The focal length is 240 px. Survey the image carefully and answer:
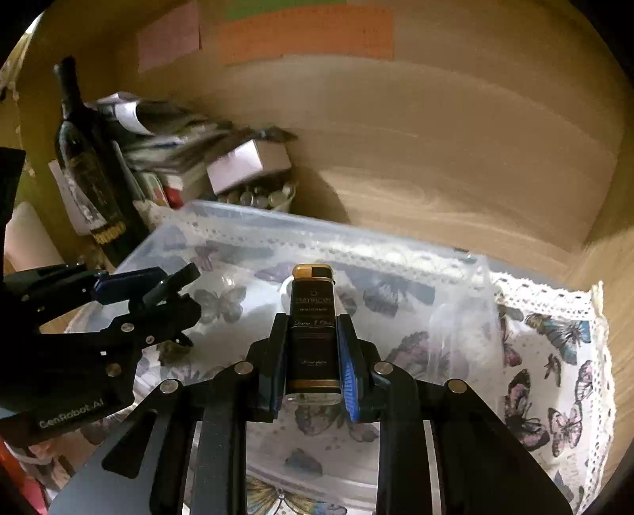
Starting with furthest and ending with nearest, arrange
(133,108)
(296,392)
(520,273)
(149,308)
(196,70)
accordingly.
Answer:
(196,70), (520,273), (133,108), (149,308), (296,392)

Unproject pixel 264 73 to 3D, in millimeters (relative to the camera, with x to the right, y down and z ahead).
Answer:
(-53, -218, 216)

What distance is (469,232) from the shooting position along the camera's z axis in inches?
10.16

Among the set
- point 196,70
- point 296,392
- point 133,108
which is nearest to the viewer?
point 296,392

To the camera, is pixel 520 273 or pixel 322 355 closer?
pixel 322 355

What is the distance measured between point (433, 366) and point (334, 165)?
23.6cm

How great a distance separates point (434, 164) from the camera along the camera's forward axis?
0.23 m

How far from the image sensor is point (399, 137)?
22.2cm

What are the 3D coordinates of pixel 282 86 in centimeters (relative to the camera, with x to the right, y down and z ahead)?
(-3.2, -19.9, 22.2)

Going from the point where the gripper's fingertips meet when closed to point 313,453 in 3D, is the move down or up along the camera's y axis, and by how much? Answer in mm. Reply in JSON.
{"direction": "down", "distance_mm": 87}

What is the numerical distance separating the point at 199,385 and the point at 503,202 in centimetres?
32.0

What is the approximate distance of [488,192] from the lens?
8.49 inches

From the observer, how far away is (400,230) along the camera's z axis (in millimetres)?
298

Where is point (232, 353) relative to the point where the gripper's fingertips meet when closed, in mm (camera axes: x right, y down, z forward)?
(-62, 35, 47)

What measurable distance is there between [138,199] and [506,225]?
0.46 m

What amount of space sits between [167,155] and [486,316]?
0.35 metres

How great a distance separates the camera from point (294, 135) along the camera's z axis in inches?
10.37

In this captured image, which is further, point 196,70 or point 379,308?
point 196,70

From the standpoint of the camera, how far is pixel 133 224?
0.24m

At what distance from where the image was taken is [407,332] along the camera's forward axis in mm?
186

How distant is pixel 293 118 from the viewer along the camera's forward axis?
24.8cm

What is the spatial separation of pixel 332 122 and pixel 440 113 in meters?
0.12

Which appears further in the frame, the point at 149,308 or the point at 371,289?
the point at 371,289

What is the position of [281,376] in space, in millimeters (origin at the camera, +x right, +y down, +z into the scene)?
(-10, 41, 80)

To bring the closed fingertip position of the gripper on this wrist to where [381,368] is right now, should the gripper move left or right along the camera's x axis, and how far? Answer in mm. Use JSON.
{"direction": "right", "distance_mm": 23}

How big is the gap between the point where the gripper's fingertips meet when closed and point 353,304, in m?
0.09

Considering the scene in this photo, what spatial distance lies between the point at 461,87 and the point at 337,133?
0.15 m
